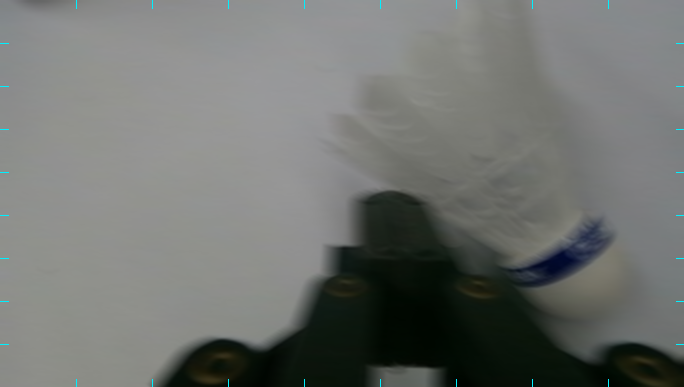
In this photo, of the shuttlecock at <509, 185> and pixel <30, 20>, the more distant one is pixel <30, 20>.
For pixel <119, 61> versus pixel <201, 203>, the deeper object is pixel <119, 61>.
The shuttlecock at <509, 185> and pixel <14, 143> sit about 19.7 centimetres from each other.
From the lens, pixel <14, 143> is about 17.0 centimetres away.
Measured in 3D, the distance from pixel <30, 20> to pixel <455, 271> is 23.5 centimetres.
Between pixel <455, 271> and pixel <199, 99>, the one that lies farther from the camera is pixel <199, 99>.
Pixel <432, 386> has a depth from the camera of 10.5 centimetres.
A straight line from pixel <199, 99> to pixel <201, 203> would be 4.5 centimetres long.
